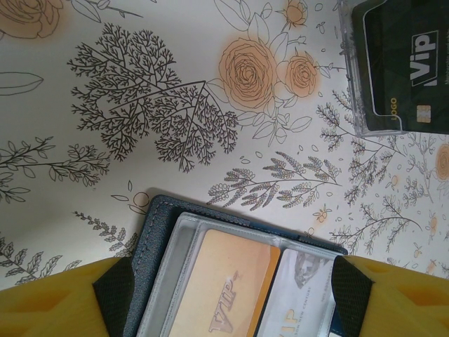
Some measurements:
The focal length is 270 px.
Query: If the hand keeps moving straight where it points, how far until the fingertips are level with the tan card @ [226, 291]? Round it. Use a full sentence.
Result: The approach depth from the fingertips to the tan card @ [226, 291] is about 0.03 m.
